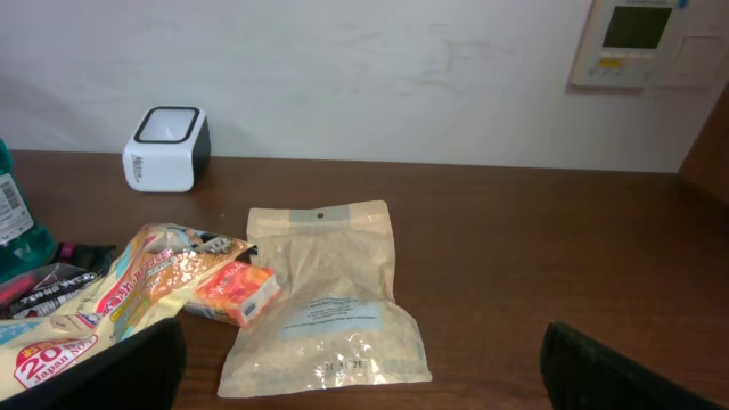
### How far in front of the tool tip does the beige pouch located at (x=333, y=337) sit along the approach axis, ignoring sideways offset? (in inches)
5.1 in.

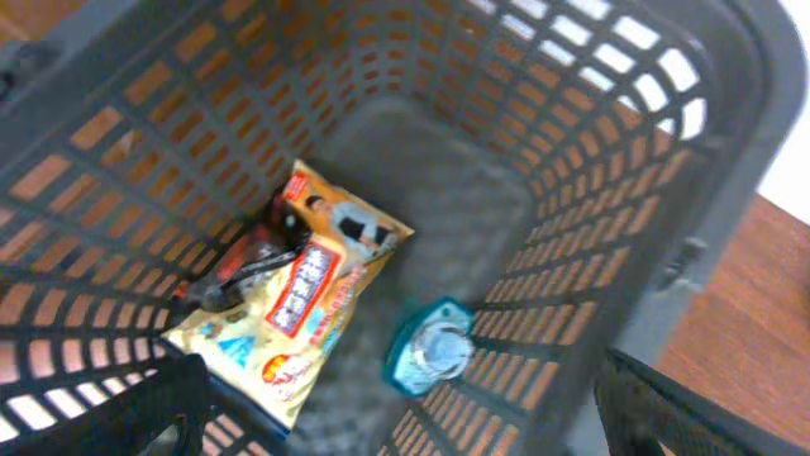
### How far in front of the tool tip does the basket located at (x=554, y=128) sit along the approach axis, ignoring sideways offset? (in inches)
11.4 in.

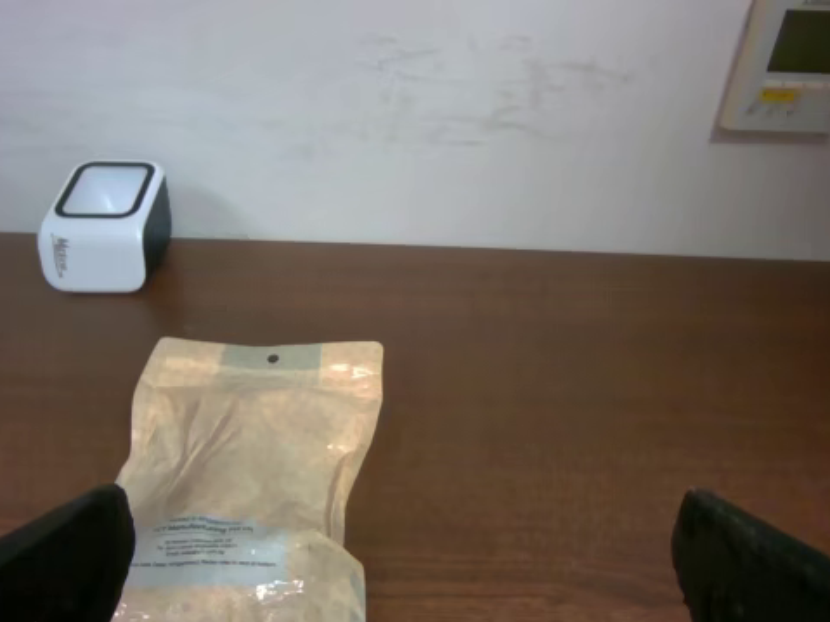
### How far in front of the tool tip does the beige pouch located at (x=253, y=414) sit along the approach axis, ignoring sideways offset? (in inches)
8.0 in.

